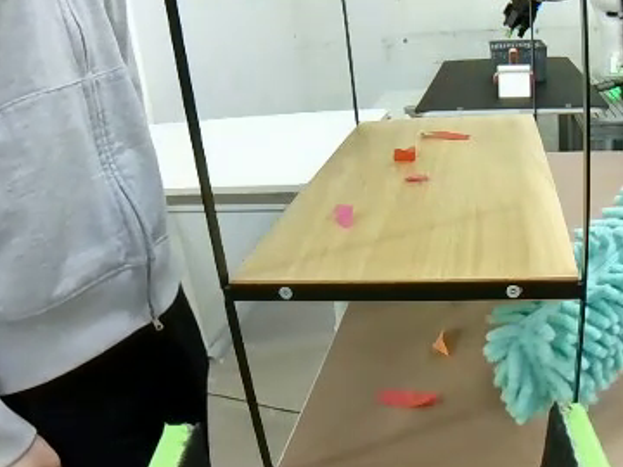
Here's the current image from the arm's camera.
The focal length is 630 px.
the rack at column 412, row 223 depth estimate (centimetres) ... 40.2
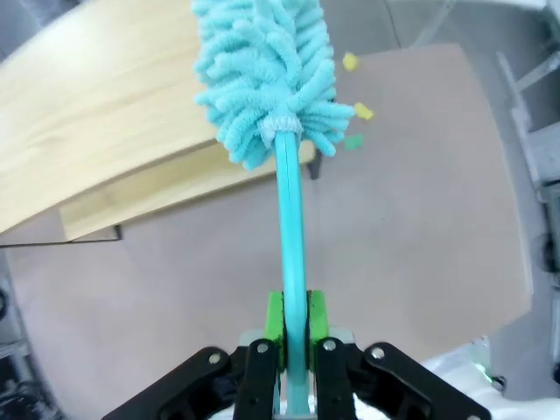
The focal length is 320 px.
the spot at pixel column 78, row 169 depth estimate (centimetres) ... 22.3
